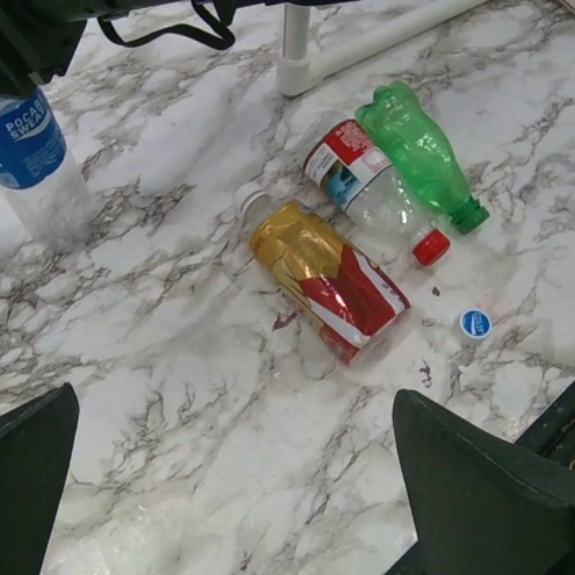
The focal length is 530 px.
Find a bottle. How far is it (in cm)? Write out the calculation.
Location: (400, 128)
Edge pixels: (375, 92), (476, 226)
Apparent size = √((476 - 375)² + (226 - 92)²) = 168 px
Actual size ≈ 16.2 cm
Distance = focal length · actual size / apparent size = 530 · 16.2 / 168 = 51.1 cm
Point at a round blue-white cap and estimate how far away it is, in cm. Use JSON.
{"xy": [476, 325], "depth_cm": 47.2}
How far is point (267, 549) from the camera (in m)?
0.412
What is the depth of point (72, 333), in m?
0.472
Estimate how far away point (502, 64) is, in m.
0.609
